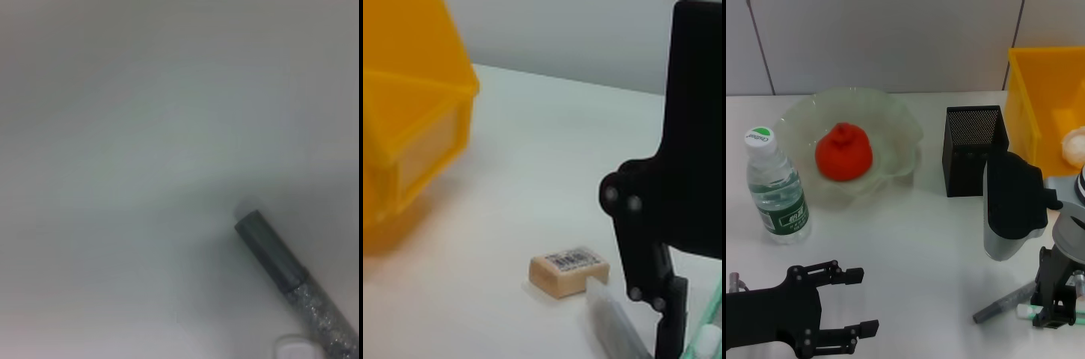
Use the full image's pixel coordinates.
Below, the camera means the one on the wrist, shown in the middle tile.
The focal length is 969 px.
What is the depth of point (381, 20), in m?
0.553
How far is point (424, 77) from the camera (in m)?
0.555
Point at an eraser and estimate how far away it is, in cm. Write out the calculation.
Position in the image: (569, 268)
Edge pixels: (529, 281), (609, 265)
Size in the image = sqrt((609 - 529)^2 + (281 - 265)^2) = 82 px
True size ≈ 3.9 cm
Distance from the camera = focal length * true size / size in the image = 969 * 3.9 / 82 = 46.1 cm
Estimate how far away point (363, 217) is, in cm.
44.4
